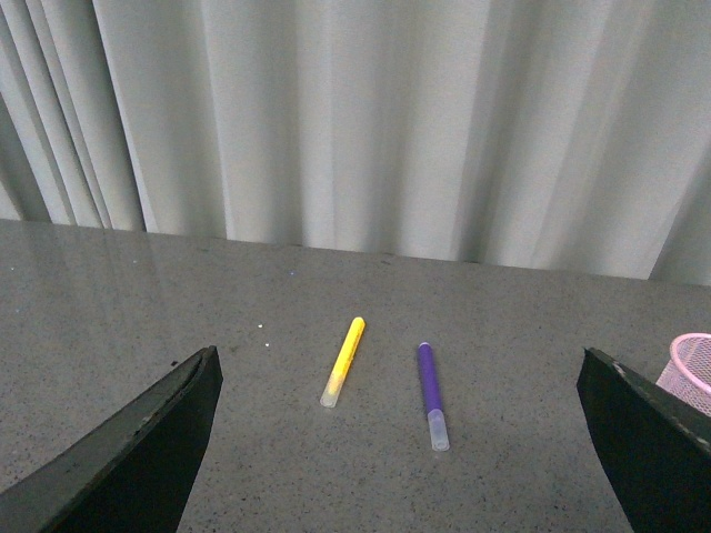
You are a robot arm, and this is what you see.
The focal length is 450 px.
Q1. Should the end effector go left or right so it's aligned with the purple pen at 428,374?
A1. right

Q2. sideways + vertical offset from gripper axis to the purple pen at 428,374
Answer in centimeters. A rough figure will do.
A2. right by 7, down by 25

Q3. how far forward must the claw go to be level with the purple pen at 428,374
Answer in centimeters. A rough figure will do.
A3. 27

